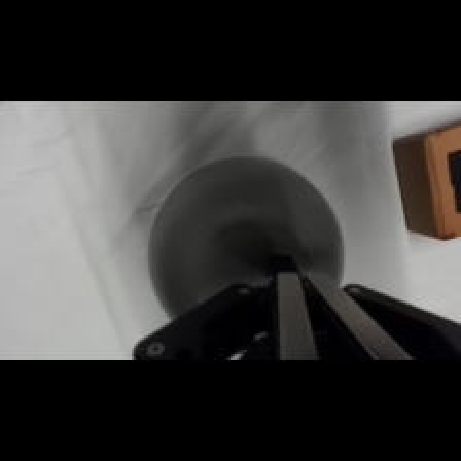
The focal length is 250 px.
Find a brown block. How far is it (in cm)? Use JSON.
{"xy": [433, 180], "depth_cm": 19.9}
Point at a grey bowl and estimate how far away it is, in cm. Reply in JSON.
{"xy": [221, 237], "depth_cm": 16.7}
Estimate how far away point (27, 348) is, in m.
0.243
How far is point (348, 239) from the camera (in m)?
0.240
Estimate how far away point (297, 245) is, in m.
0.173
